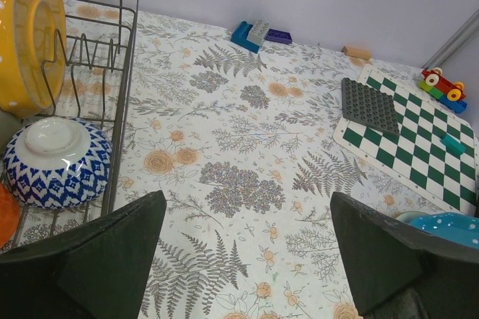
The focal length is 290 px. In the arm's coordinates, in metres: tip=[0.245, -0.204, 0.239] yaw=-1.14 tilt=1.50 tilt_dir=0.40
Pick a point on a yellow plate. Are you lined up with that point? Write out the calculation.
Yellow plate: pixel (14, 23)
Where the gripper would land if it went straight down: (185, 289)
Gap right in the image ≈ -0.204 m
Gap up in the image ≈ 0.190 m
Image right, in the arm's axes = (cos(yaw), sin(yaw)) = (cos(-1.14), sin(-1.14)) = (0.418, -0.909)
Image up, in the arm's axes = (-sin(yaw), cos(yaw)) = (0.909, 0.418)
Move = gap right × image right + gap up × image up = -0.204 × (0.418, -0.909) + 0.190 × (0.909, 0.418) = (0.087, 0.265) m
Target = tip + move = (0.245, -0.204) + (0.087, 0.265) = (0.332, 0.061) m
Distance to move = √(0.087² + 0.265²) = 0.279 m
Lined up (within 0.02 m)? 0.279 ≥ 0.02, so no
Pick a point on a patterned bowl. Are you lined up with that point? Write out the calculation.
Patterned bowl: pixel (56, 157)
Where the gripper would land if it went straight down: (185, 289)
Gap right in the image ≈ -0.154 m
Gap up in the image ≈ 0.101 m
Image right, in the arm's axes = (cos(yaw), sin(yaw)) = (cos(-1.14), sin(-1.14)) = (0.418, -0.909)
Image up, in the arm's axes = (-sin(yaw), cos(yaw)) = (0.909, 0.418)
Move = gap right × image right + gap up × image up = -0.154 × (0.418, -0.909) + 0.101 × (0.909, 0.418) = (0.027, 0.182) m
Target = tip + move = (0.245, -0.204) + (0.027, 0.182) = (0.272, -0.022) m
Distance to move = √(0.027² + 0.182²) = 0.184 m
Lined up (within 0.02 m)? 0.184 ≥ 0.02, so no
